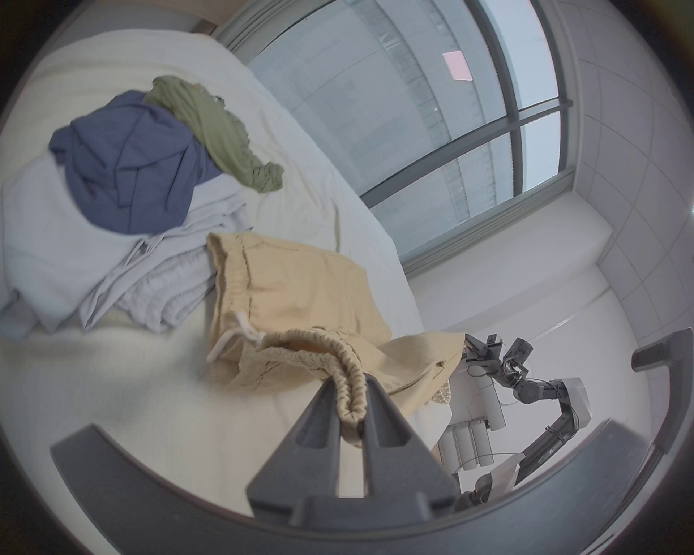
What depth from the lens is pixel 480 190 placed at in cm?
155.6

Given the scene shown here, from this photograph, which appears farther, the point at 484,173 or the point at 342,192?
the point at 484,173

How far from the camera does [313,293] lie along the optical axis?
0.30 meters

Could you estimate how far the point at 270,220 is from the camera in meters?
0.31

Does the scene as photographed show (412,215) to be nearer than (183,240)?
No

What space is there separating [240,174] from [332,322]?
0.30m

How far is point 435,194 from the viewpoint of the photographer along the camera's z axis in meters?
1.58

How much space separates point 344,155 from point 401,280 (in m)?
1.07

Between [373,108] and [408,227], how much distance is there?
1.16 m

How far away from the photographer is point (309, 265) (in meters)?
0.33

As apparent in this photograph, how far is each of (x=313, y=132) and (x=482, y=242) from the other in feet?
6.86

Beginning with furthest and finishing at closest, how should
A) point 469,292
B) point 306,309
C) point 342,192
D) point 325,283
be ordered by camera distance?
1. point 469,292
2. point 342,192
3. point 325,283
4. point 306,309

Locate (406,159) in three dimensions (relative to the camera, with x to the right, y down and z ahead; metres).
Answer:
(0.502, -1.006, 1.381)

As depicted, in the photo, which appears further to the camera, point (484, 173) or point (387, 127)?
point (484, 173)

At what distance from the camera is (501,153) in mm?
1253

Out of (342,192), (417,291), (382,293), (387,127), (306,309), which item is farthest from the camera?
(417,291)

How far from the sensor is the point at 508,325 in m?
1.75

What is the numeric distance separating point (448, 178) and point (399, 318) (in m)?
1.48

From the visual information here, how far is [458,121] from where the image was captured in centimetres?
108.9

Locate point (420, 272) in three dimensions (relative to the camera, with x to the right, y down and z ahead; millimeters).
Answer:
(922, -77, 2255)

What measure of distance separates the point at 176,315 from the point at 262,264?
0.11 metres

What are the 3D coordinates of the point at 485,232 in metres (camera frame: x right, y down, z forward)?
(1.536, -0.518, 1.758)

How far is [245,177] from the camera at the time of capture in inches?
10.79
